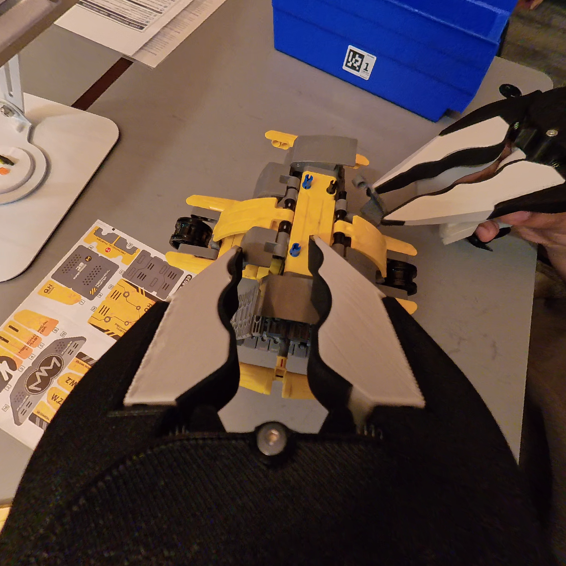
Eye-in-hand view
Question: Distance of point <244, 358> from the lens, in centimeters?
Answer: Approximately 24.9 cm

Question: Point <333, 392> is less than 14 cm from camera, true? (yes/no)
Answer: Yes

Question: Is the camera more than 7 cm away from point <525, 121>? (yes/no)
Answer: Yes

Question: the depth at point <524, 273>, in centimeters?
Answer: Approximately 30.6 cm

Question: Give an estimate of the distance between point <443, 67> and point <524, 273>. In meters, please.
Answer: Approximately 0.259 m

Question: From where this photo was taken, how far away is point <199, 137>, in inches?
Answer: Approximately 12.7 in

